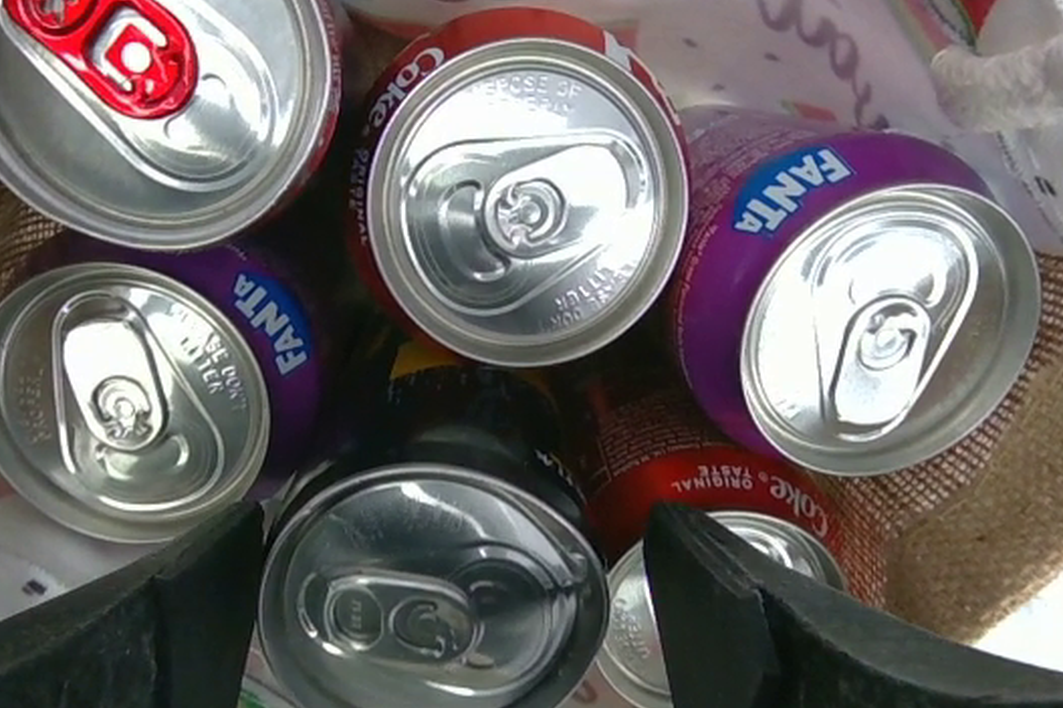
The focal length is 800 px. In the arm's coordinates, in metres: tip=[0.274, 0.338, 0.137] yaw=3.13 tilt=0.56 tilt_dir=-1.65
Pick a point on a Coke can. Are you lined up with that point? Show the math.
Coke can: at (140, 85)
Going straight down, the gripper lands at: (455, 514)
Offset right in the image ≈ -0.041 m
Offset up in the image ≈ 0.074 m
Image right, in the arm's axes = (cos(yaw), sin(yaw)) = (cos(3.13), sin(3.13)) = (-1.000, 0.012)
Image up, in the arm's axes = (-sin(yaw), cos(yaw)) = (-0.012, -1.000)
Move = offset right × image right + offset up × image up = -0.041 × (-1.000, 0.012) + 0.074 × (-0.012, -1.000) = (0.040, -0.074) m
Goal = tip + move = (0.274, 0.338) + (0.040, -0.074) = (0.314, 0.264) m
Distance to move = √(0.040² + (-0.074)²) = 0.084 m
Lined up (within 0.02 m)? 0.084 ≥ 0.02, so no
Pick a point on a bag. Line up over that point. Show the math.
Bag: at (942, 39)
Going straight down, the gripper lands at: (455, 514)
Offset right in the image ≈ 0.077 m
Offset up in the image ≈ 0.081 m
Image right, in the arm's axes = (cos(yaw), sin(yaw)) = (cos(3.13), sin(3.13)) = (-1.000, 0.012)
Image up, in the arm's axes = (-sin(yaw), cos(yaw)) = (-0.012, -1.000)
Move = offset right × image right + offset up × image up = 0.077 × (-1.000, 0.012) + 0.081 × (-0.012, -1.000) = (-0.078, -0.080) m
Goal = tip + move = (0.274, 0.338) + (-0.078, -0.080) = (0.196, 0.258) m
Distance to move = √((-0.078)² + (-0.080)²) = 0.112 m
Already lined up (within 0.02 m)? 0.112 ≥ 0.02, so no
